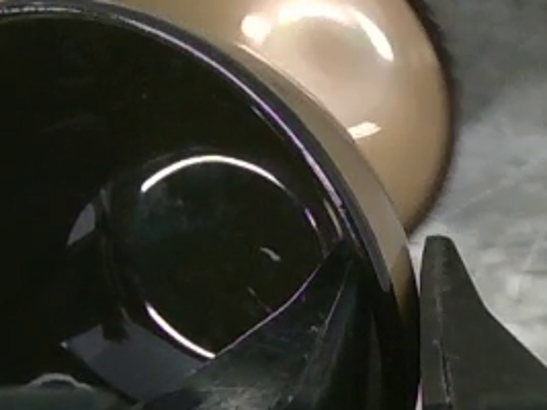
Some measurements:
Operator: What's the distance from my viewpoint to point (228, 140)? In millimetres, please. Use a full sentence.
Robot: The distance between the lens and point (228, 140) is 175 mm.
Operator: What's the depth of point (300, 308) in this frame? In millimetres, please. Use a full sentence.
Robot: By my estimate, point (300, 308) is 108 mm from the camera.
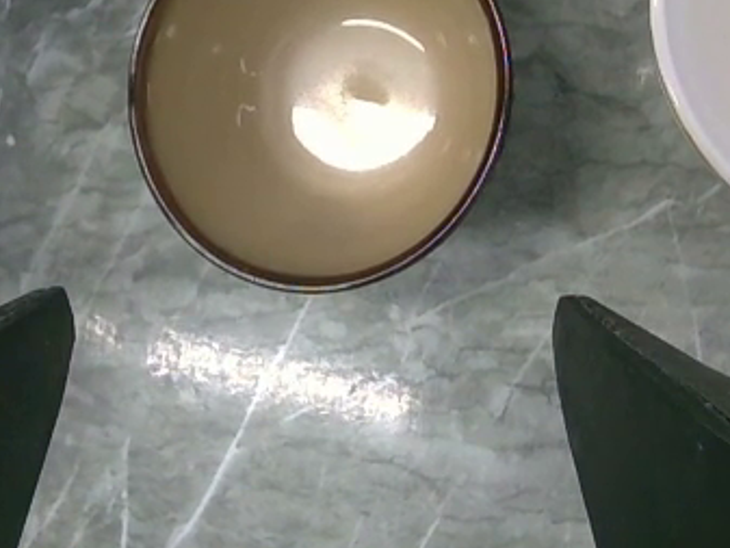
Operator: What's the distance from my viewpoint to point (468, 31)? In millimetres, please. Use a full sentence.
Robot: The distance between the lens and point (468, 31) is 235 mm.
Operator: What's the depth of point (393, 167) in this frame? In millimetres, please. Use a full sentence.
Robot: By my estimate, point (393, 167) is 282 mm from the camera.
